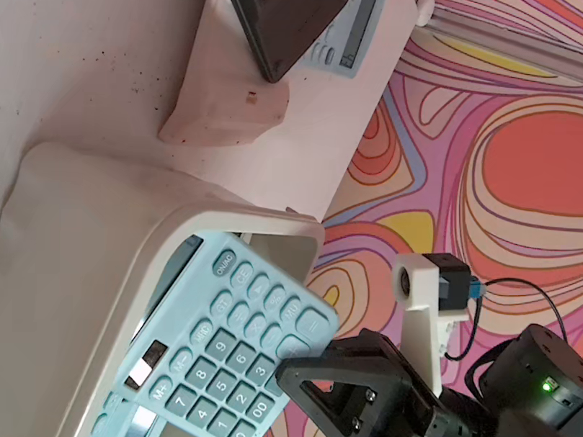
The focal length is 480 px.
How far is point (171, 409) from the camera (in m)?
0.322
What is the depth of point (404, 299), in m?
0.355
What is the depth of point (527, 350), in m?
0.358
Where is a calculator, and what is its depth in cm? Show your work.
Pixel: (235, 317)
Edges: (178, 427), (276, 268)
Size in pixels = √((276 − 178)² + (427 − 268)²) = 187 px
True size ≈ 12.2 cm
Depth = focal length × true size / size in pixels = 480 × 12.2 / 187 = 31.3 cm
